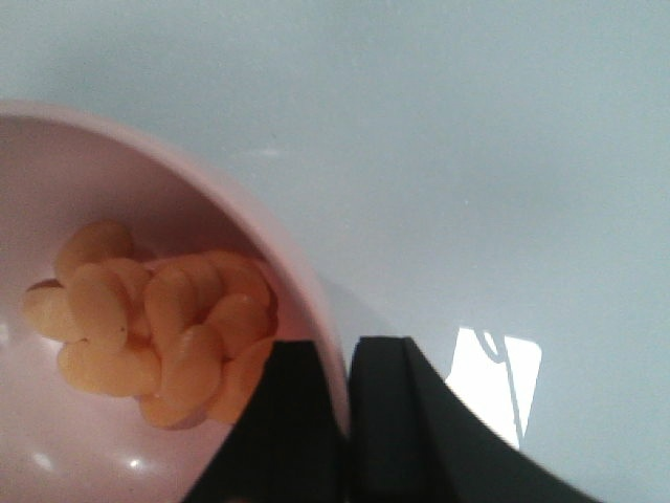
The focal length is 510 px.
distance from camera to the point at column 566, row 121?
a: 9 cm b: 74 cm c: 18 cm d: 36 cm

c

closest to cam between the point at column 472, row 240 and the point at column 194, row 325?
a: the point at column 472, row 240 b: the point at column 194, row 325

b

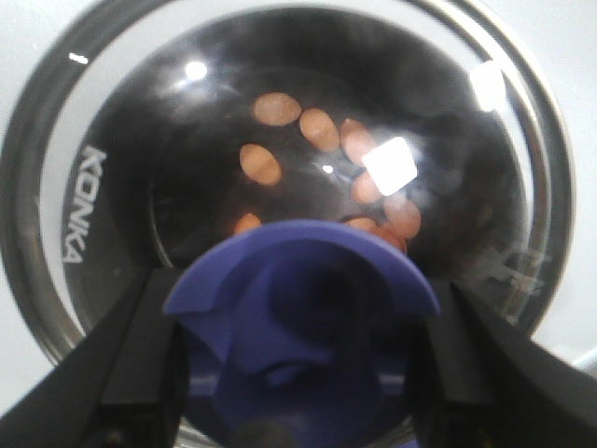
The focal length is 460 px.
distance from camera to the point at column 439, row 332?
a: 27 cm b: 9 cm c: 15 cm d: 48 cm

b

closest to cam between the point at column 326, row 227 and the point at column 243, row 419?
a: the point at column 326, row 227 b: the point at column 243, row 419

a

